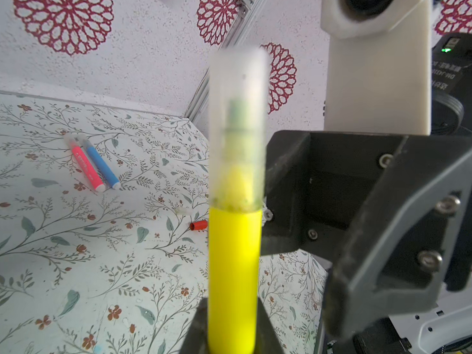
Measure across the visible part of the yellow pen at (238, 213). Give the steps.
Physical size ≈ 1.4 cm
Opposite edges: (209, 213), (261, 214)
Size in the image = √((261 - 209)² + (214 - 213)²) = 52 px
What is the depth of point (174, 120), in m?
0.75
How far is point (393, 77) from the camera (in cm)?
9.9
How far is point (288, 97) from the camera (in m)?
0.69
